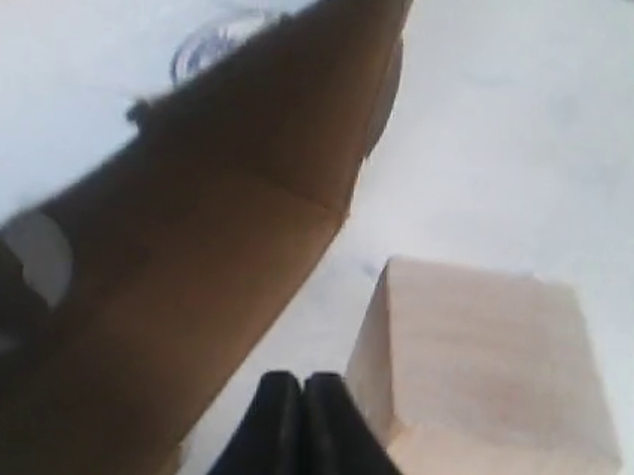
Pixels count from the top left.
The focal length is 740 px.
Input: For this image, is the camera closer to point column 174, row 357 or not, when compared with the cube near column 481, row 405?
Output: no
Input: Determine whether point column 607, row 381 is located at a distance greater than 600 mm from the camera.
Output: no
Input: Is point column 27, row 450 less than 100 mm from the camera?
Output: no
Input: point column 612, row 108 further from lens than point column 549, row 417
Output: yes
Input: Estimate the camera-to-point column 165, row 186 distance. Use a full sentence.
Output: The range from the camera to point column 165, row 186 is 317 mm.
